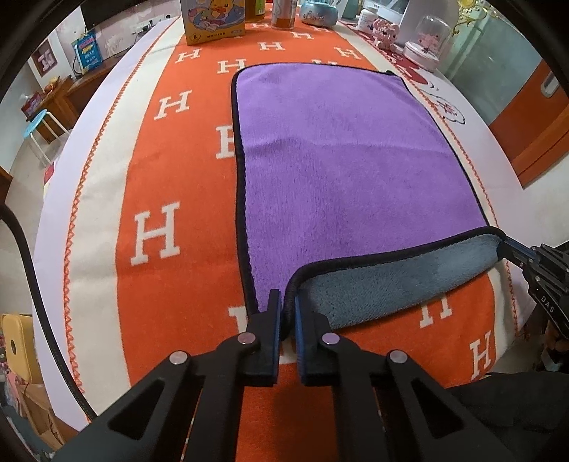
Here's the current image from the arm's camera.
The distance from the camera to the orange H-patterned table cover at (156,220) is 6.4 inches.
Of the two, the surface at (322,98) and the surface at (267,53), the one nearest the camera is the surface at (322,98).
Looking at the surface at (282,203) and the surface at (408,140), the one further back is the surface at (408,140).
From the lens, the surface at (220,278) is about 6.0 inches away.
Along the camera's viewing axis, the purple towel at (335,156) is 7.5 inches out.
